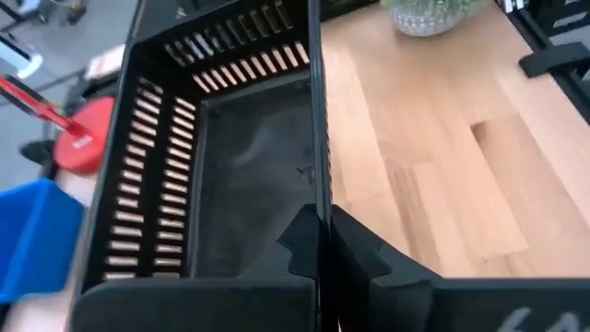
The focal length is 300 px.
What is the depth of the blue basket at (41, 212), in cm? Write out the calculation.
True size ≈ 15.2 cm
Edge pixels: (41, 179), (41, 292)
Apparent size = 292 − 179 = 113 px
Distance = focal length × true size ÷ apparent size = 300 × 15.2 ÷ 113 = 40.4 cm
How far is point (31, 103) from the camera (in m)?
0.45
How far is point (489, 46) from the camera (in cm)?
33.9
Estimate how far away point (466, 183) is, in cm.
28.1
